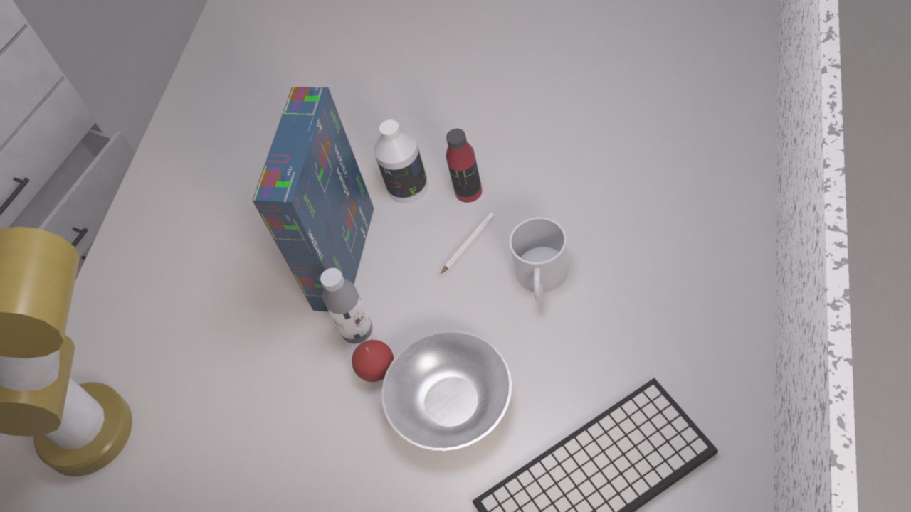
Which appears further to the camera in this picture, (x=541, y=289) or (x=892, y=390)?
(x=892, y=390)

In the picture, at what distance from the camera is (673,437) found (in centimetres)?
123.5

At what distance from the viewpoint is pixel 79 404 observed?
129.9 cm

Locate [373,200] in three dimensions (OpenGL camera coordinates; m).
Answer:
(-0.136, 0.093, -1.554)

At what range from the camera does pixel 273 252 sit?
60.08 inches

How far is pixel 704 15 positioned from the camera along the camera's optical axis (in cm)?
167.2

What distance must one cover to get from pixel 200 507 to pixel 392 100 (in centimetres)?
76.9

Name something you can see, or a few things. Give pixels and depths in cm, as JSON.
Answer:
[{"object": "keyboard", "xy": [608, 461], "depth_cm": 122.8}, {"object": "bottle", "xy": [345, 306], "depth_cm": 132.1}]

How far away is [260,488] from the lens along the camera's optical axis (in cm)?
130.0

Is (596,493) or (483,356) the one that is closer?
(596,493)

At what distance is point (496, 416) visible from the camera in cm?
127.6

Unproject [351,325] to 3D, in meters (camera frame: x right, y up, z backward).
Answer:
(-0.150, -0.101, -1.362)

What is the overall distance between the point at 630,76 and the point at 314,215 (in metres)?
0.650

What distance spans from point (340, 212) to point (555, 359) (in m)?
0.381

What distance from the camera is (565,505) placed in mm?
1205

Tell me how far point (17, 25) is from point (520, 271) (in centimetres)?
125.5

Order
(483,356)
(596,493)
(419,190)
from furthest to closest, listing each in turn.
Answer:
(419,190)
(483,356)
(596,493)

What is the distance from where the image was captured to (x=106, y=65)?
2812 millimetres
